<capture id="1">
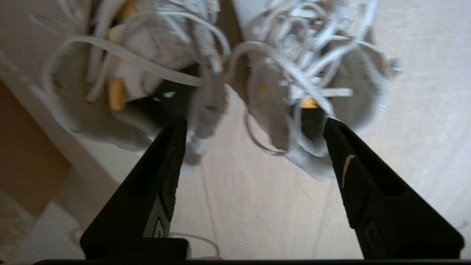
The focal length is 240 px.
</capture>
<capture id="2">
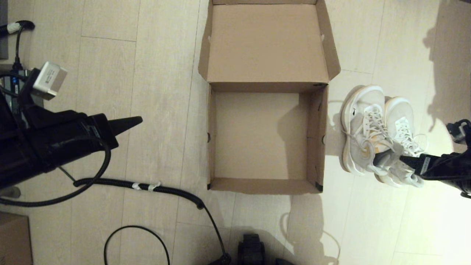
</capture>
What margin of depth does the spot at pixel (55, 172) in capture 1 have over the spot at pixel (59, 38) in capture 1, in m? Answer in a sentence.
That's about 0.07 m.
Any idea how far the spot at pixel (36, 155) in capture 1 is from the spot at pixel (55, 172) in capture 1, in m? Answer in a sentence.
I'd say 0.03 m.
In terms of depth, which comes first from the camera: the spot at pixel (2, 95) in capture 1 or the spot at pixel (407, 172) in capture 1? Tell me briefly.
Looks like the spot at pixel (2, 95) in capture 1.
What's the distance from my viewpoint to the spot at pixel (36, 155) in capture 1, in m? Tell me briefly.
Looks like 0.26 m.
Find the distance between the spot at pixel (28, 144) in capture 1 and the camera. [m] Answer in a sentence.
Its depth is about 0.25 m.
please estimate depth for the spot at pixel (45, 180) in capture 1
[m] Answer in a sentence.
I'd estimate 0.27 m.
